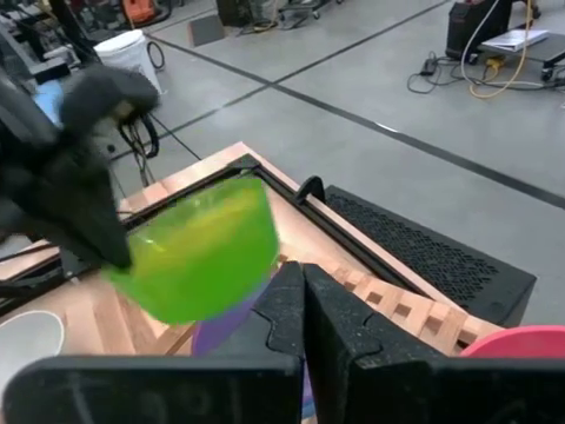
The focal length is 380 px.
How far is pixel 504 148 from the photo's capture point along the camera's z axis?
2125 mm

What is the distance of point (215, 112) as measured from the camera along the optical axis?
3143mm

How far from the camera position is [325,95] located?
3008mm

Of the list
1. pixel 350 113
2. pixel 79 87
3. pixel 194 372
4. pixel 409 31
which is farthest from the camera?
pixel 409 31

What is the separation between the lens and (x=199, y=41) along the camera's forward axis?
186.23 inches

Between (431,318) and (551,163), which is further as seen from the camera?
(551,163)

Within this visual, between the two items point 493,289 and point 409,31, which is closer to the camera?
point 493,289

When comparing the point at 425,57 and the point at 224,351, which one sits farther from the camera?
the point at 425,57

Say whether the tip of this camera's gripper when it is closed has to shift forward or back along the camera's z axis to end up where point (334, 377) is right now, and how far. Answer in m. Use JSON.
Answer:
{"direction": "back", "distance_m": 0.040}

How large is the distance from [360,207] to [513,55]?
231.4 centimetres

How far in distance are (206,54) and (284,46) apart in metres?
0.948

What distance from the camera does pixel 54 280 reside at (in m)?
0.702

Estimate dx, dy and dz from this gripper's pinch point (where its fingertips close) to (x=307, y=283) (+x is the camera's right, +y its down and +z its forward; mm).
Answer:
(0, -2, -19)

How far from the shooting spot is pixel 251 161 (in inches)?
34.20

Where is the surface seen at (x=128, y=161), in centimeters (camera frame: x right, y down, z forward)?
(-110.2, -35.7, 268.2)

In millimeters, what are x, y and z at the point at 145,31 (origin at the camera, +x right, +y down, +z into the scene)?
(-1955, -2566, 5326)

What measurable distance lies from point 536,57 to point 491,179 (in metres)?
1.195

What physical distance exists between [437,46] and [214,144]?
2107 millimetres

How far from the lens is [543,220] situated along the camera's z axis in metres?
1.706

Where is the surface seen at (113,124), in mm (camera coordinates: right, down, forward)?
(-100, -52, 220)

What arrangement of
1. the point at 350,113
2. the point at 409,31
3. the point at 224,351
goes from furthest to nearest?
1. the point at 409,31
2. the point at 350,113
3. the point at 224,351

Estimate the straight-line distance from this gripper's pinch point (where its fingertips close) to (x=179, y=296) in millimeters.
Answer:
163

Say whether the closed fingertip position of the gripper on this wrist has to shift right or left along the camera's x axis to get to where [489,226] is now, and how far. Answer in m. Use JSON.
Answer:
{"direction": "right", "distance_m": 0.909}

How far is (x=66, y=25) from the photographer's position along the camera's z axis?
3.897ft

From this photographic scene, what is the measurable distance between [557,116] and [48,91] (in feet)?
8.467

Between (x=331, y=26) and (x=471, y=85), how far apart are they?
2.078 meters

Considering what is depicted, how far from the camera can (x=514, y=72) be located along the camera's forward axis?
2.653m
